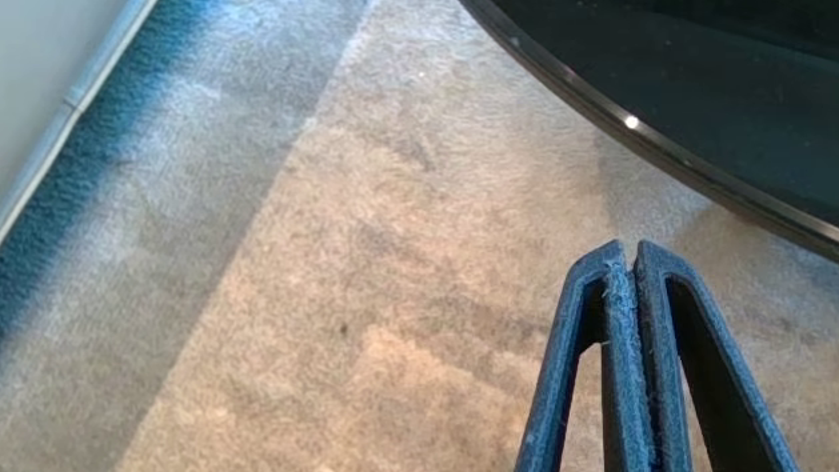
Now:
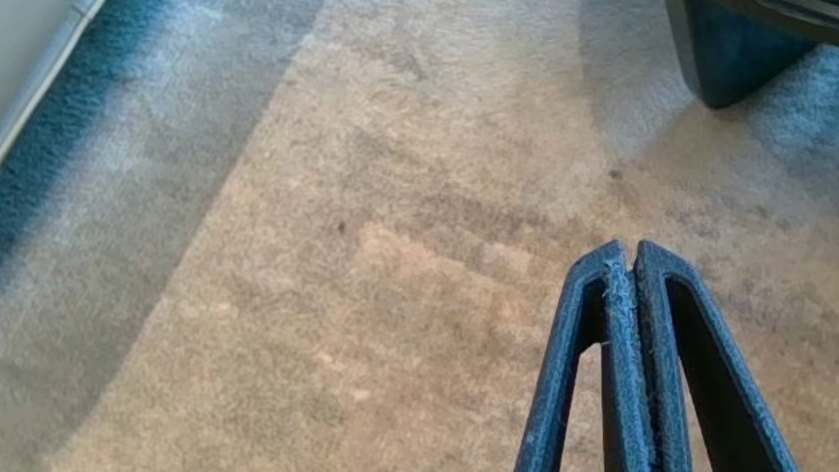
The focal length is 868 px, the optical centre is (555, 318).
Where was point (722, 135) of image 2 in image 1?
[743, 239]
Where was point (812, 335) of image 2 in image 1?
[838, 461]
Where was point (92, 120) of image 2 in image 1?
[85, 206]
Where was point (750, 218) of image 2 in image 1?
[773, 331]
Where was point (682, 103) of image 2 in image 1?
[702, 203]
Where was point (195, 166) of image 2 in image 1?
[191, 258]
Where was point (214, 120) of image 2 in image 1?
[211, 209]
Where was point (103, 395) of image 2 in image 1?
out of view
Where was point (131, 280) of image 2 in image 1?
[124, 382]
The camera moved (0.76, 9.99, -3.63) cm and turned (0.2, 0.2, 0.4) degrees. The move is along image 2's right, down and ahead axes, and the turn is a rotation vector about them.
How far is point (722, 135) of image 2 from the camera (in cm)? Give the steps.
Same point in image 1: (743, 239)
Lens distortion: small
Corrected for the turn = (743, 239) rotated by (-0.2, -0.2, -0.4) degrees = (739, 241)
Disparity in y = 241 - 135 = 106 px
Pixels from centre = 241 - 318 = -77 px
Depth = (focal length * move down - pixels from centre * move ahead) / disparity = (868 * 9.99 - (-77) * (-3.63)) / 106 = (8671.32 - 279.51) / 106 = 8391.81 / 106 = 79.2 cm
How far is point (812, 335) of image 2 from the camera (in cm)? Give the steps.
Same point in image 1: (838, 461)
Lens distortion: small
Corrected for the turn = (838, 461) rotated by (-0.2, -0.2, -0.4) degrees = (836, 462)
Disparity in y = 462 - 335 = 127 px
Pixels from centre = 462 - 318 = 144 px
Depth = (focal length * move down - pixels from centre * move ahead) / disparity = (868 * 9.99 - 144 * (-3.63)) / 127 = (8671.32 - (-522.72)) / 127 = 9194.04 / 127 = 72.4 cm
